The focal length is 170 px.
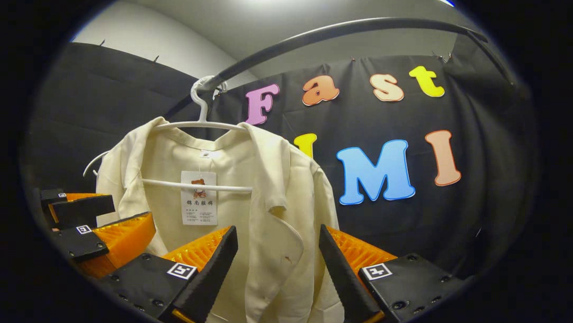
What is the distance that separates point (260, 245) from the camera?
0.179 m

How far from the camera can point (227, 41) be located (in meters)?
1.579

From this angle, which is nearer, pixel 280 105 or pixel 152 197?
pixel 152 197

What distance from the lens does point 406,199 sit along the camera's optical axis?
22.62 inches

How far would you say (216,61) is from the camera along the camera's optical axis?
173.8 cm

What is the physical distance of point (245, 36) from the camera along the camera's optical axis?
1.522m

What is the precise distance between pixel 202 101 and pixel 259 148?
0.126 metres

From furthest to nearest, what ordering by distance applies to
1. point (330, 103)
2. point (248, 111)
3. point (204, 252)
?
point (248, 111) > point (330, 103) > point (204, 252)

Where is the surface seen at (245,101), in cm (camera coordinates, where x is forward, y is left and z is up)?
(111.0, 29.1, 48.2)

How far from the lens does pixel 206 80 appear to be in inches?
8.45

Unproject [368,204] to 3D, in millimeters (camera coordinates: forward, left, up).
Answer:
(641, -349, -211)

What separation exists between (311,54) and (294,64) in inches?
13.48

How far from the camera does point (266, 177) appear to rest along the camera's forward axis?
0.188m

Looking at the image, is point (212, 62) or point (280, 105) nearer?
point (280, 105)

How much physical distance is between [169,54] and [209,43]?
70.0 centimetres

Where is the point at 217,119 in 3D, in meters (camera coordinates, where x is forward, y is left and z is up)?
(1.164, 0.516, 0.360)

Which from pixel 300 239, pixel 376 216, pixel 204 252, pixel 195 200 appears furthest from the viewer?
pixel 376 216

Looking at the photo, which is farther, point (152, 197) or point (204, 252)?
point (152, 197)

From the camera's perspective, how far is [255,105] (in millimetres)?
1070

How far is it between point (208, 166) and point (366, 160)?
0.662m

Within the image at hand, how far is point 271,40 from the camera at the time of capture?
1.617 meters

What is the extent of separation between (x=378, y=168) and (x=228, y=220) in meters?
0.656

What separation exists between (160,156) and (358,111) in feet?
2.735
